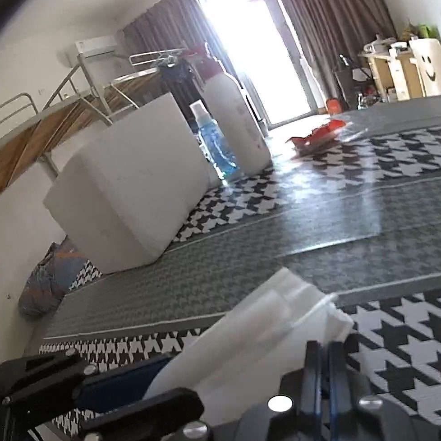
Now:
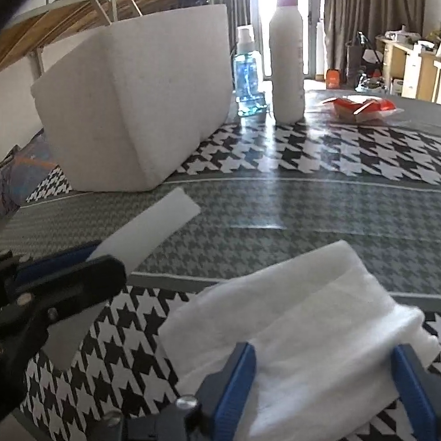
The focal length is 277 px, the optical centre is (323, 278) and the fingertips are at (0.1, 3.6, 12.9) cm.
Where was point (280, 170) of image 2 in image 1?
[245, 217]
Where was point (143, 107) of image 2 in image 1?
[129, 201]
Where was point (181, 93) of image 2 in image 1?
[157, 179]
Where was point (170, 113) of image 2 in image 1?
[153, 198]
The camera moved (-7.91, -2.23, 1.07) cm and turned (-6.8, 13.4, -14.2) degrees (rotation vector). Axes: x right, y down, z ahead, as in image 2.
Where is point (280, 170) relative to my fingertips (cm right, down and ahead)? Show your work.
Same point in image 1: (245, 217)
Lens distortion: small
Without the rotation = (245, 217) rotated by (6.8, -13.4, 14.2) degrees = (189, 145)
Parallax in x = 189 − 280 = -91 px
Pixels from centre = 189 − 323 = -134 px
Depth = (focal length × move right − pixels from centre × move ahead) ÷ parallax = (277 × (-7.91) − (-134) × 1.07) ÷ (-91) = (-2191.07 − (-143.38)) ÷ (-91) = -2047.69 ÷ (-91) = 22.5 cm
Right of the camera ≈ -3.7 cm
Down from the camera ≈ -9.4 cm
From the fingertips = (right, down, depth) − fingertips = (-3.7, -9.4, 22.5) − (0.1, 3.6, 12.9) = (-3.8, -13.0, 9.6) cm
Between the fingers? no
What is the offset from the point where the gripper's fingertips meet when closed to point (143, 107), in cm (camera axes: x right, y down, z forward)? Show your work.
Same point in image 1: (129, 201)
Lens distortion: too large to triangulate
Depth ≈ 15.5 cm
Right of the camera ≈ -14.5 cm
Down from the camera ≈ -13.7 cm
From the fingertips = (right, down, depth) − fingertips = (-14.5, -13.7, 15.5) − (0.1, 3.6, 12.9) = (-14.6, -17.3, 2.6) cm
Between the fingers? no
